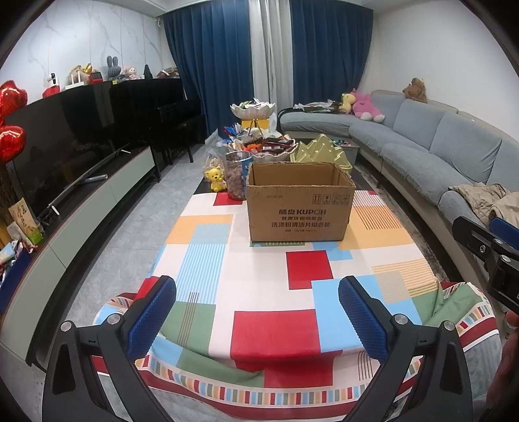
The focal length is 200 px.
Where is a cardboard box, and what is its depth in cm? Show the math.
Location: (300, 203)
Edge pixels: (246, 202), (353, 201)
Apparent size = √((353 − 246)² + (202 − 201)²) = 107 px
Real size ≈ 23.3 cm
Distance = focal length × real size ÷ apparent size = 200 × 23.3 ÷ 107 = 43.6 cm
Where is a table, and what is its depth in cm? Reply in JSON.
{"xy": [276, 327], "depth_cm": 31.7}
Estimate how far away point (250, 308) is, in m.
0.353
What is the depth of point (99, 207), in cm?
101.9
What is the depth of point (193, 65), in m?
2.095
